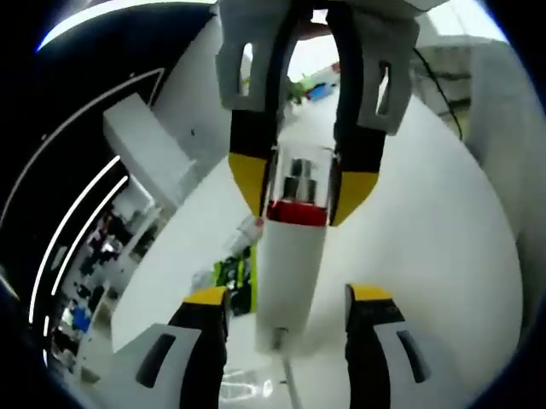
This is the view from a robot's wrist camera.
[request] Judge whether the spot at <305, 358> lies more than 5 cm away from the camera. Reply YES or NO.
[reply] YES
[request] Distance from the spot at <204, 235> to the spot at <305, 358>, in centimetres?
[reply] approx 40.2 cm
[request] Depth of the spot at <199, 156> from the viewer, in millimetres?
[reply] Roughly 3313 mm.
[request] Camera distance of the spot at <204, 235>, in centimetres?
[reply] Looks like 45.2 cm.
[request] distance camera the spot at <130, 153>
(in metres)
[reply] Depth: 1.958 m.
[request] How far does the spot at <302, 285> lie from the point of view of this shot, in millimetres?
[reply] Somewhere near 107 mm.
